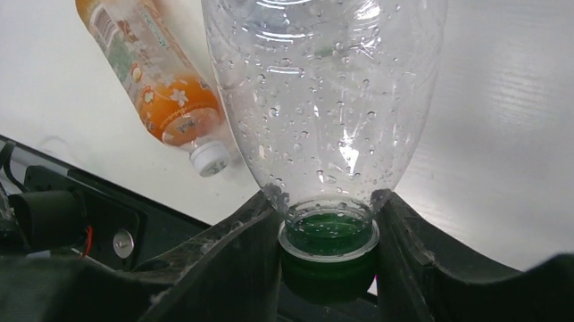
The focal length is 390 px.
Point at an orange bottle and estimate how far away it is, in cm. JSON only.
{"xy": [173, 99], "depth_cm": 31.0}
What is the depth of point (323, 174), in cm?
10.9
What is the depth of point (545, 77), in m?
0.257
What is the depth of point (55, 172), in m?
0.454
